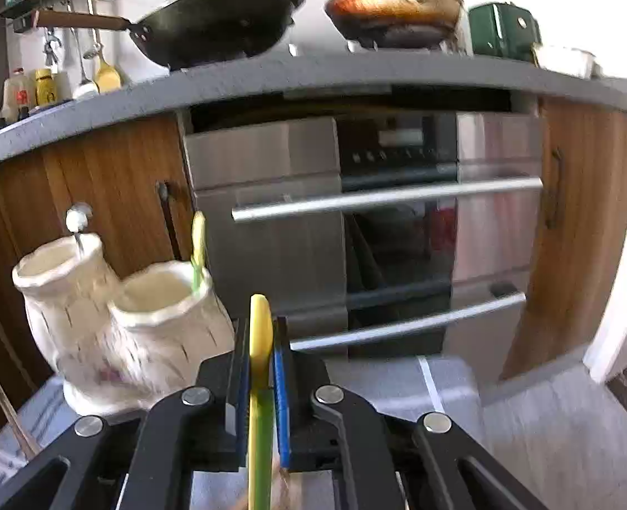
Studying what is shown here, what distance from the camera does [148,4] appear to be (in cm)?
72.1

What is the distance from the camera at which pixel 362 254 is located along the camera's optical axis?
0.516 metres

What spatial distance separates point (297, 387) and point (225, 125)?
0.413m

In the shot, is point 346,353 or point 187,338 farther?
point 346,353

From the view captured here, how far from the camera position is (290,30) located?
2.754 feet

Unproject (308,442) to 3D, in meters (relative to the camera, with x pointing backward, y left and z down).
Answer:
(-0.065, 0.000, 0.039)

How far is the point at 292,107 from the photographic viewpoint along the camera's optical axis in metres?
0.499

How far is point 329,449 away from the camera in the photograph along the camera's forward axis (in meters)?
0.063

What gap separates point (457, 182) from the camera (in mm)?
494

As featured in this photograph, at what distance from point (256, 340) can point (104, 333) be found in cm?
17.6

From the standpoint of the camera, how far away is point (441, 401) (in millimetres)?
260

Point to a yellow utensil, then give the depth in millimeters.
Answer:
(261,417), 104 millimeters

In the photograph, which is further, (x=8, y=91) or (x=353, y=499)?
(x=8, y=91)

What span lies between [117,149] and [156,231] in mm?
130

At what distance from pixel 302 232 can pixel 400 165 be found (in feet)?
0.564

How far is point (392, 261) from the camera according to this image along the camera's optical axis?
53.1 cm

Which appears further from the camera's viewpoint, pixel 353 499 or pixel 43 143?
pixel 43 143

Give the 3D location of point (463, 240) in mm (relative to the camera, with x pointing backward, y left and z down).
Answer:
(-536, -252, -23)
